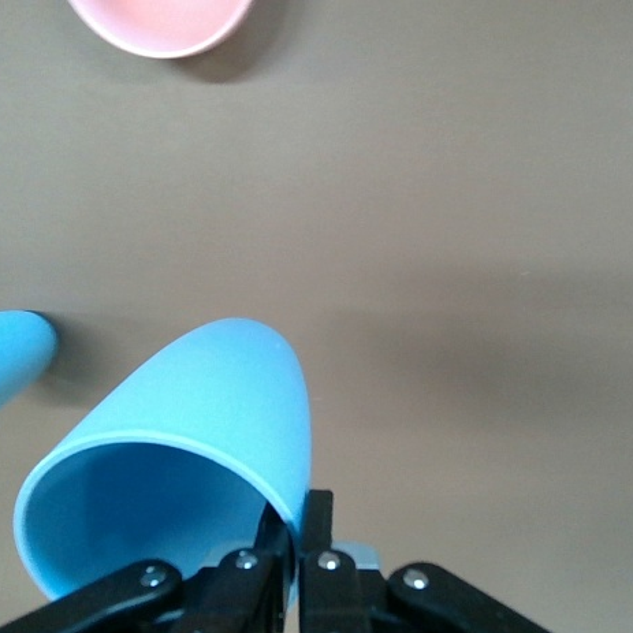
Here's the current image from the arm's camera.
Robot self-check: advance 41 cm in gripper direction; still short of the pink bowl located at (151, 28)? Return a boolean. False
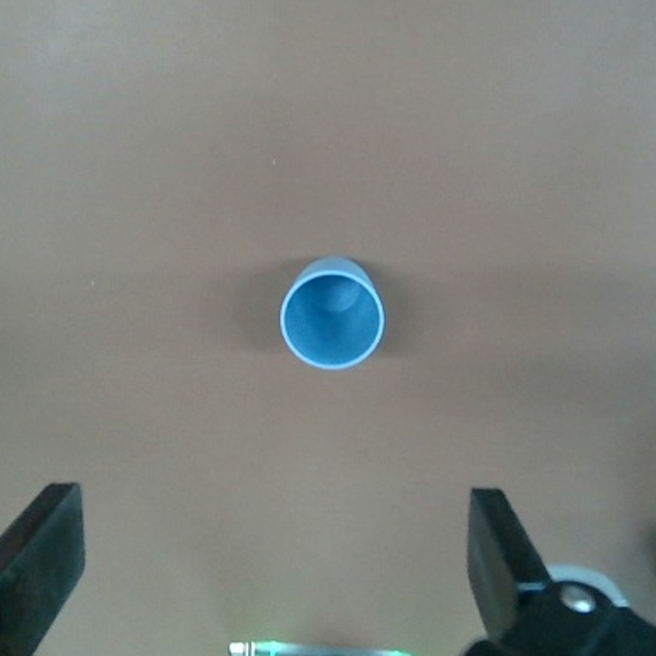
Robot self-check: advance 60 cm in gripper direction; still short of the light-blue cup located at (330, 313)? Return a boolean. False
